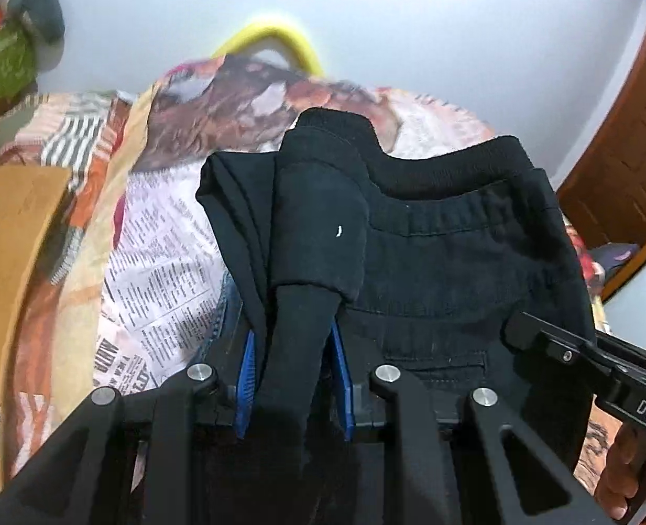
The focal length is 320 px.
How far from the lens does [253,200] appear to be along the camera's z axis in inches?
4.88

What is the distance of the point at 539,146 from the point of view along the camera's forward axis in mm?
1653

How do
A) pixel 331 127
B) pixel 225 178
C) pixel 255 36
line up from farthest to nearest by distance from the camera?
pixel 255 36 → pixel 331 127 → pixel 225 178

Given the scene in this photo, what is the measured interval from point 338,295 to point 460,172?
0.12 metres

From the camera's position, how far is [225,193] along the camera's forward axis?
127mm

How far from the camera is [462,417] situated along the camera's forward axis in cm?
6.9

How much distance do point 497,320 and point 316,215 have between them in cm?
10.8

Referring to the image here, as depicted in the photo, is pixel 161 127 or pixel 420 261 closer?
pixel 420 261

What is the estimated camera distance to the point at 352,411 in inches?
2.75

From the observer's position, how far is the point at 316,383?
0.314ft

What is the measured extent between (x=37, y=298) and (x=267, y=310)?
0.37m

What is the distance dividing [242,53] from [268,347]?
122.6cm

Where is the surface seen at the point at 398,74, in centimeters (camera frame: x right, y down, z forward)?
(34.5, -79.7, 119.1)

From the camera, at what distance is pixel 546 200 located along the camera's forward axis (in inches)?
5.80

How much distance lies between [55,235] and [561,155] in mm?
2618

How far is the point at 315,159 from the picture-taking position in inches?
5.30

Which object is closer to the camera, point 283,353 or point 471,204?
point 283,353

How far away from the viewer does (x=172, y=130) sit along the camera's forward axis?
0.37 m

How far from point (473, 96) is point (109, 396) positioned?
5.621 feet

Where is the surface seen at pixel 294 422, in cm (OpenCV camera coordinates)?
(-0.8, 4.8, 8.8)

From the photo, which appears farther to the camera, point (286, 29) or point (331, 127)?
point (286, 29)

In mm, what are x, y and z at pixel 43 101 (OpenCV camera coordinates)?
(-619, -344, 443)

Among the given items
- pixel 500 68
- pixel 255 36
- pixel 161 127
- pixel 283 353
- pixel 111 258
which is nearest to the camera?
pixel 283 353
